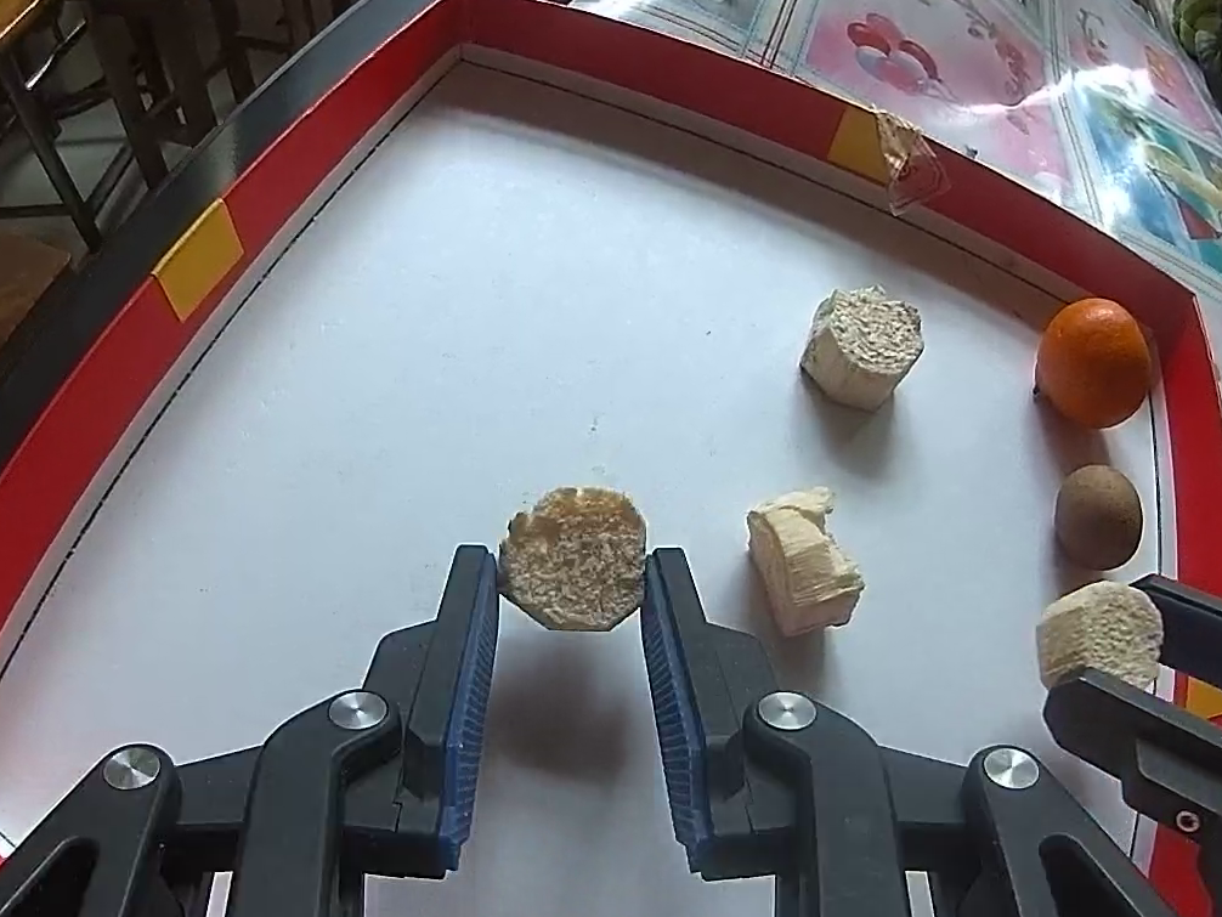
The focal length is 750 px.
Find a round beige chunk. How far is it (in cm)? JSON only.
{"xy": [575, 543], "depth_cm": 11.8}
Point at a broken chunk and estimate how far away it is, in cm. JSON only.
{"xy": [799, 561], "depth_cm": 12.4}
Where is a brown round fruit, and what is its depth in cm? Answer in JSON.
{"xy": [1097, 515], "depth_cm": 14.2}
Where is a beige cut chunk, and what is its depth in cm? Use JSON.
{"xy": [863, 345], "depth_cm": 15.7}
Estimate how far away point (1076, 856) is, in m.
0.051
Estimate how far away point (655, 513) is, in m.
0.151
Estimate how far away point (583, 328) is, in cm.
17.5
